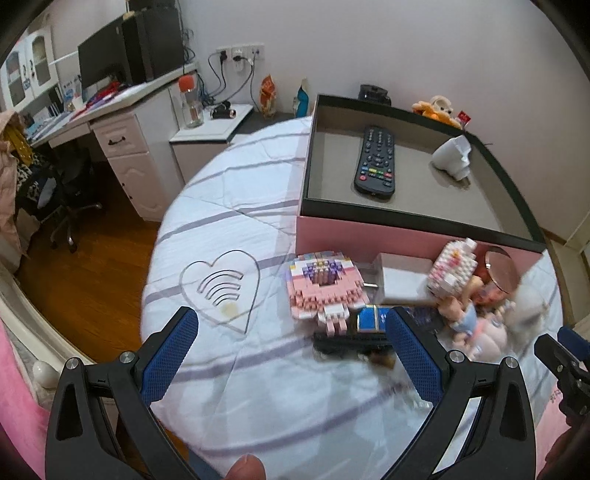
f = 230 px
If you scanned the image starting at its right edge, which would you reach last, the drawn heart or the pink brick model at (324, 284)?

the drawn heart

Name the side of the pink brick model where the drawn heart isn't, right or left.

right

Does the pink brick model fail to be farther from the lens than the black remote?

yes

